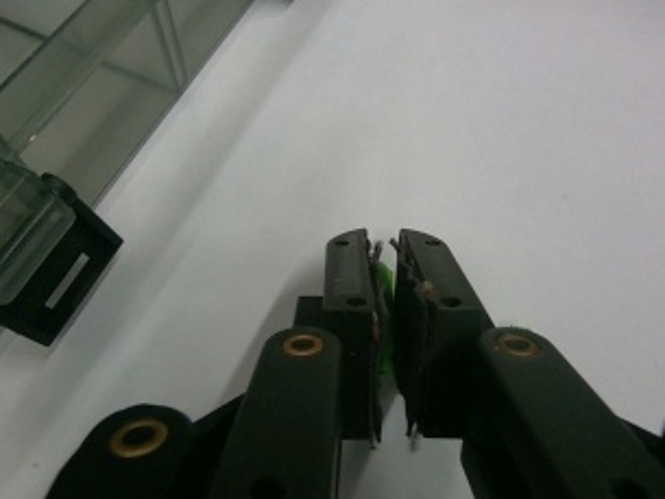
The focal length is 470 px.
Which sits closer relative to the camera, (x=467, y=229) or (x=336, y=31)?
(x=467, y=229)

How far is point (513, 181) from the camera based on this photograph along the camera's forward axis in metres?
0.127

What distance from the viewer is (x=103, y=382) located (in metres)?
0.099

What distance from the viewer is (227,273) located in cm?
11.0

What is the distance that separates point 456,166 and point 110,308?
93 millimetres

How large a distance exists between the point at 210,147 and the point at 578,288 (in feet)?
0.328

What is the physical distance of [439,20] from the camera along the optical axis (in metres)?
0.150

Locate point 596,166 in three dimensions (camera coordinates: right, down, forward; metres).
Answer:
(0.074, -0.023, 0.132)

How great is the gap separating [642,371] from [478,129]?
0.074 m

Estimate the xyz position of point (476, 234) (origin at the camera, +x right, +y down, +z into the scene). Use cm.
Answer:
(3.7, -0.4, 12.0)

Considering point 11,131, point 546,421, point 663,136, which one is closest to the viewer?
point 546,421

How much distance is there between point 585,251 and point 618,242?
1.0 cm

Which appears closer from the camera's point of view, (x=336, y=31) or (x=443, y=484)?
(x=443, y=484)

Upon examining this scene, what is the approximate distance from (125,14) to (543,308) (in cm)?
11.2

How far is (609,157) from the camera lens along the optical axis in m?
0.134

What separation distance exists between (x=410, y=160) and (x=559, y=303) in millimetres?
52

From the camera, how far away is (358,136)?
0.129m

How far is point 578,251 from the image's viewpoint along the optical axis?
0.120 m

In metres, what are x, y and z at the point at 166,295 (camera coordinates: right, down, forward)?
(-0.037, 0.010, 0.107)

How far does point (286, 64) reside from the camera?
0.138 m

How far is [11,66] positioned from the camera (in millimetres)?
127

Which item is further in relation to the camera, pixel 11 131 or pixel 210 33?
pixel 210 33

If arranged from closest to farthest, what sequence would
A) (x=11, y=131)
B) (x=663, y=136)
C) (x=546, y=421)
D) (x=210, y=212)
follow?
(x=546, y=421)
(x=11, y=131)
(x=210, y=212)
(x=663, y=136)
